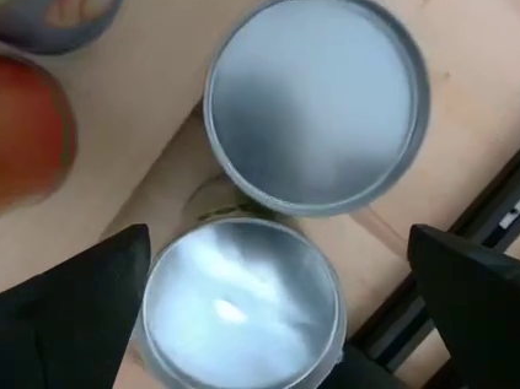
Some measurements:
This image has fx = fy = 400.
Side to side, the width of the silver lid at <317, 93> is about 0.068m.
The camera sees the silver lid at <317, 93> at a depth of 0.118m.
